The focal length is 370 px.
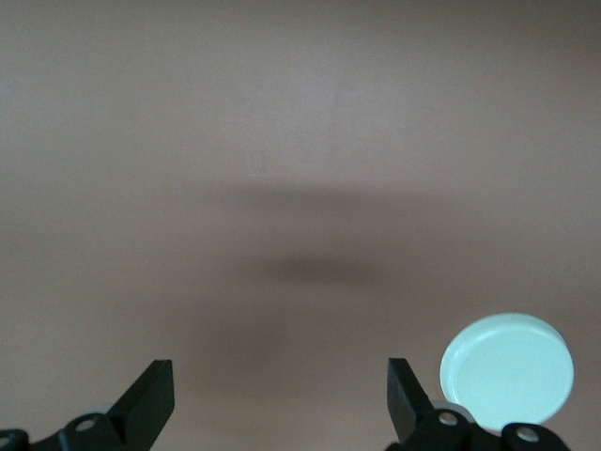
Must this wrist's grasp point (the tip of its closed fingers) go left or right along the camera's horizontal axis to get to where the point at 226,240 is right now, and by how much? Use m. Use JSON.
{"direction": "left", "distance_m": 0.093}

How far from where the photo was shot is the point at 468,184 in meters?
0.458

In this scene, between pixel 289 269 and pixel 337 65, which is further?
pixel 289 269

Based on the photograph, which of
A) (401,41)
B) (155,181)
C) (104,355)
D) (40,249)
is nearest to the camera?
(401,41)

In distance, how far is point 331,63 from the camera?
43.6 centimetres

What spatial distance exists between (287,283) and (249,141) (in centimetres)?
19.6

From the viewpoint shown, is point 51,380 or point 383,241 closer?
point 383,241

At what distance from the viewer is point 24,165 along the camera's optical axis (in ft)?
1.599

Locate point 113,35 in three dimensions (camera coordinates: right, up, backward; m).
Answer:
(-0.234, 0.239, -0.443)

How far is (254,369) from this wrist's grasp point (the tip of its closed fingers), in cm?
40.4

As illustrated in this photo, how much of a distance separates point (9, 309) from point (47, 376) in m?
0.118

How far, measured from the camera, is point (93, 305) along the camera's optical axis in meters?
0.529

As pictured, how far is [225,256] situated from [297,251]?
0.099m

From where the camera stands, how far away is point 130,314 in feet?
1.733

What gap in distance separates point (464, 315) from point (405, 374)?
0.415 metres

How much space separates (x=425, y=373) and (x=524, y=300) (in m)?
0.169

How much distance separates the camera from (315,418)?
0.549m

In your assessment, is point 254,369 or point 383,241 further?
point 254,369

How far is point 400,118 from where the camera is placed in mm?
445

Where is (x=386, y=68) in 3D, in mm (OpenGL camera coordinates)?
(99, 193, -433)

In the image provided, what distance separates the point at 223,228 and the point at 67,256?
233mm

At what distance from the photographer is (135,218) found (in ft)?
1.622

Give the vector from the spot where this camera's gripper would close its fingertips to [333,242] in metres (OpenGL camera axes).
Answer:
(0.051, 0.045, -0.321)

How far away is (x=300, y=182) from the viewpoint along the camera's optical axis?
0.470 meters

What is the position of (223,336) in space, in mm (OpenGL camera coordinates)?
(-117, -155, -527)

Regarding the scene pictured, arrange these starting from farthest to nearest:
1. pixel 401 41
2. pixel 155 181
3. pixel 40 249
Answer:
pixel 40 249
pixel 155 181
pixel 401 41

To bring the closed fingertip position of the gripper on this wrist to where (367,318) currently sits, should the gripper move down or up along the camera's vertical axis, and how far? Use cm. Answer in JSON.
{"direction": "down", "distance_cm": 6.1}
